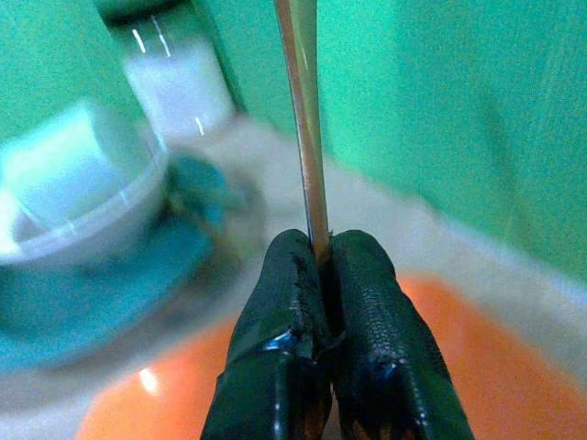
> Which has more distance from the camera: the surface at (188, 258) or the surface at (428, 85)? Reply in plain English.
The surface at (188, 258) is further.
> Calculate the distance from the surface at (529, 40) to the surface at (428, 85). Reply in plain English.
Best guess: 60 millimeters.
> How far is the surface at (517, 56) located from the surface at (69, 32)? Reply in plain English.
Approximately 471 millimeters.
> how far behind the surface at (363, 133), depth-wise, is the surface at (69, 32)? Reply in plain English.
That's about 154 millimeters.
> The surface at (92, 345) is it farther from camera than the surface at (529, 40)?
yes
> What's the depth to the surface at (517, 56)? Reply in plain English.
159 millimeters.
